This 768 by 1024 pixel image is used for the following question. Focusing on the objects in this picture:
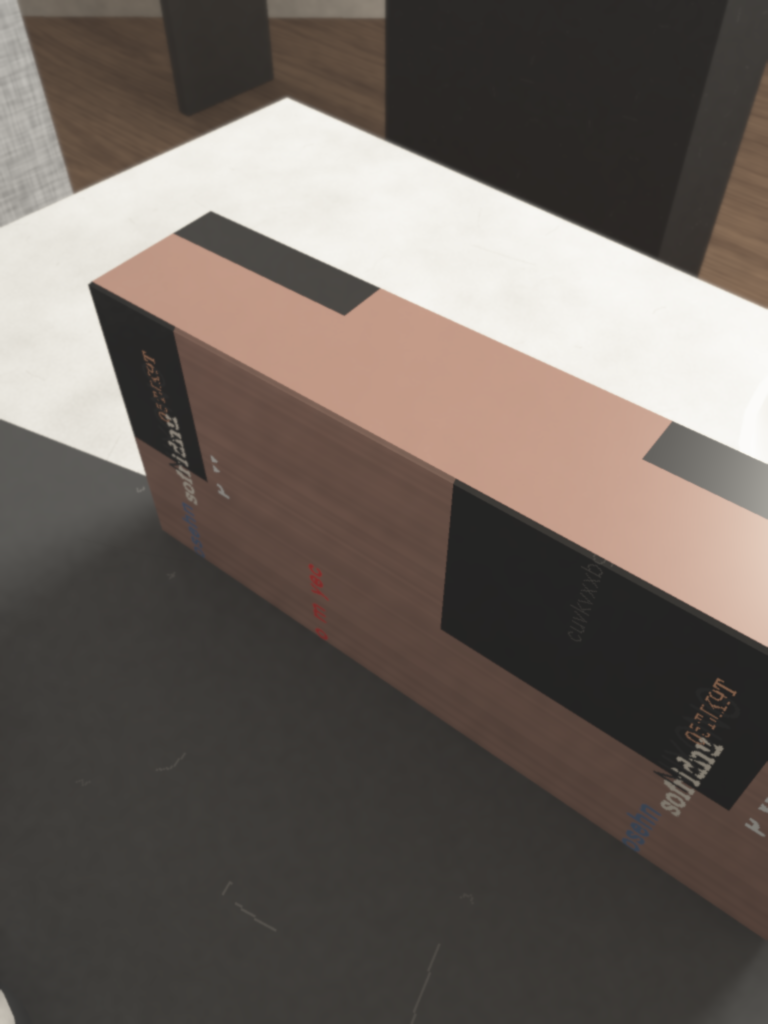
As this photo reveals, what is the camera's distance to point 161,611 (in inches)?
9.47

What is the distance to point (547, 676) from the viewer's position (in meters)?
0.17

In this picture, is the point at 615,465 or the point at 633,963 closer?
the point at 615,465

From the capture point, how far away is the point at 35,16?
99.93 inches

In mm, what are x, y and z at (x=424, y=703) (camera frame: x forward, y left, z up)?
(219, -10, -48)

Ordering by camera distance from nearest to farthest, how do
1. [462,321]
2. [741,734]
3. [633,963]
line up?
1. [741,734]
2. [633,963]
3. [462,321]

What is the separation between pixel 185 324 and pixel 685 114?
3.754ft

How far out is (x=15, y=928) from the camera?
18.7 cm

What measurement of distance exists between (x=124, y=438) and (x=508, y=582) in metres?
0.17

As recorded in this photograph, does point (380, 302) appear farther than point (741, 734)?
Yes

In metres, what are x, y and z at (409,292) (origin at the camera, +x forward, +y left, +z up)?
(0.338, -0.010, 0.085)

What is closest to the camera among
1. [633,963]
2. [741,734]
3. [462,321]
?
[741,734]

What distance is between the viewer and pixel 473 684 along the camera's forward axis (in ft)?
0.64

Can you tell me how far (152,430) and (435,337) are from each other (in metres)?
0.08

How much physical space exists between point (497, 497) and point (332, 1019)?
0.11 meters

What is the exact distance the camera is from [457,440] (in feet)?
0.53

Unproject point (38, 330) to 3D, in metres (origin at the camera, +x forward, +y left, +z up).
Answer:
(0.322, 0.128, 0.067)

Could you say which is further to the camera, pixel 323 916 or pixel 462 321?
pixel 462 321

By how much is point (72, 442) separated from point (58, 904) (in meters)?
0.15

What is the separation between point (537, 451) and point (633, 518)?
2.2 cm

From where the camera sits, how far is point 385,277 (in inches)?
13.55

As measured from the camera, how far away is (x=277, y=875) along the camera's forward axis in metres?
0.19

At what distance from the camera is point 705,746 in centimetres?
15.6
